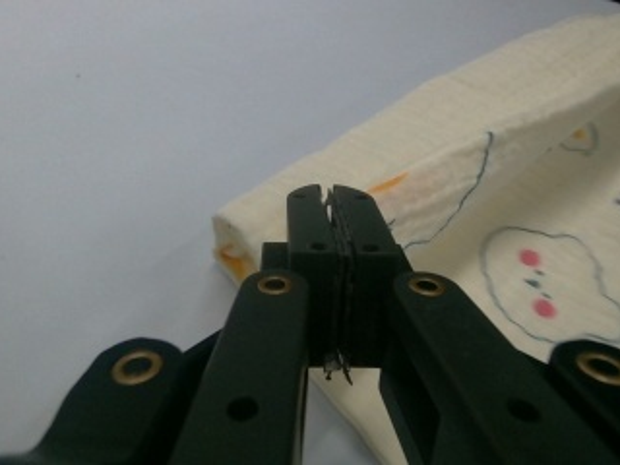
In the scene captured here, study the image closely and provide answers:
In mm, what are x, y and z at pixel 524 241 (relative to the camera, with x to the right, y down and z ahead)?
(92, 4, 183)

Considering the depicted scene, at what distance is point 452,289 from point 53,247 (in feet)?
0.519

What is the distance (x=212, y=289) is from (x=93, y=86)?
0.514 feet

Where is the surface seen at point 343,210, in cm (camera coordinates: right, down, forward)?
(0.8, -0.5, 10.1)

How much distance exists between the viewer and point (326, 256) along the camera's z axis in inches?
3.28

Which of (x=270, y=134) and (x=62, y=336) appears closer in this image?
(x=62, y=336)

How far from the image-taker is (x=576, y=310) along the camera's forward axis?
165 mm

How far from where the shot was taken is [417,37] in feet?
0.953

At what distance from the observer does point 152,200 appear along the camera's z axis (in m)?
0.185

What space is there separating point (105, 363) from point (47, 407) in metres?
0.095

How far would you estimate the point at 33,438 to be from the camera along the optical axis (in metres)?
0.123

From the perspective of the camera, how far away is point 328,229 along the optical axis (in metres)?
0.092

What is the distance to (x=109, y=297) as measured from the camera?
155 mm

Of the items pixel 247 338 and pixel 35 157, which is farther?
pixel 35 157

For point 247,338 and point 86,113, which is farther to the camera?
point 86,113

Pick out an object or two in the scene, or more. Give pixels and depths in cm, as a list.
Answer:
- cloth (564, 252): 18.2 cm

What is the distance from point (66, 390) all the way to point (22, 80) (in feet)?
0.635

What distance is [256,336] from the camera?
0.064 m
